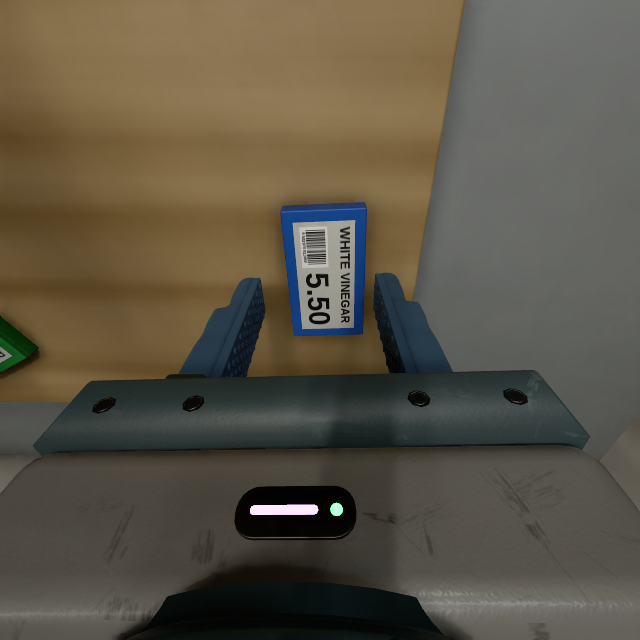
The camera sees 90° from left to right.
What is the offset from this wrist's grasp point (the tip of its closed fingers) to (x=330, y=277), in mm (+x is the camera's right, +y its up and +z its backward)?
(7, 10, -17)

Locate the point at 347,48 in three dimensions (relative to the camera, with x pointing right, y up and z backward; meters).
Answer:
(0.012, 0.115, -0.136)

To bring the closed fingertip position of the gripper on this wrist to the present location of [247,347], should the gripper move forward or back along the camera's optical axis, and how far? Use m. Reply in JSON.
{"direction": "back", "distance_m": 0.032}

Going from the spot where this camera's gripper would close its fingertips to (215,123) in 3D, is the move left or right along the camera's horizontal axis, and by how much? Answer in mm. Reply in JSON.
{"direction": "left", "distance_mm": 49}

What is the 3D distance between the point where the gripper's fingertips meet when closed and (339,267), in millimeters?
23

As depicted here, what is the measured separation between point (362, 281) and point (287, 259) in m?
0.044

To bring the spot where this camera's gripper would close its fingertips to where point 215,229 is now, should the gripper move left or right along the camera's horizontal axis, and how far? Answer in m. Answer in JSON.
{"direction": "left", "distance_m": 0.058}

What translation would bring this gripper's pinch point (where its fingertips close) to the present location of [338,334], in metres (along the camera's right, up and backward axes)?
(0.012, -0.023, -0.039)

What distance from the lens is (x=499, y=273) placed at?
203 millimetres

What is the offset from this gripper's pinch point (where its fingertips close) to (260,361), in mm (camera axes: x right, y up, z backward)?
(-42, -44, -67)

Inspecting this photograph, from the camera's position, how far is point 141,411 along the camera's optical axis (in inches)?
2.80

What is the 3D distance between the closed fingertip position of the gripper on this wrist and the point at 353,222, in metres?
0.040

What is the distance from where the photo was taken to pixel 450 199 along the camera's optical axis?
0.589 ft

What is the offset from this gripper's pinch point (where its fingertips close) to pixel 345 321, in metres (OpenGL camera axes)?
(0.016, -0.015, -0.033)

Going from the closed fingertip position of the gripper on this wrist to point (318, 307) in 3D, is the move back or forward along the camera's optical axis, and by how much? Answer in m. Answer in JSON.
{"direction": "forward", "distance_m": 0.028}

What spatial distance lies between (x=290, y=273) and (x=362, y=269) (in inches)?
1.58

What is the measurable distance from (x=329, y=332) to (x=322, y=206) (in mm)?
76

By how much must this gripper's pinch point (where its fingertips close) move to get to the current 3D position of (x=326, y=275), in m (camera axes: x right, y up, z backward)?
(0.004, 0.011, -0.016)

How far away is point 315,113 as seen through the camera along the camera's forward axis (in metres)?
0.149

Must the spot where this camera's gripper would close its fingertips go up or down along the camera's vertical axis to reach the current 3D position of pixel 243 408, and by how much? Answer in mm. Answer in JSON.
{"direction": "down", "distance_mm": 33}
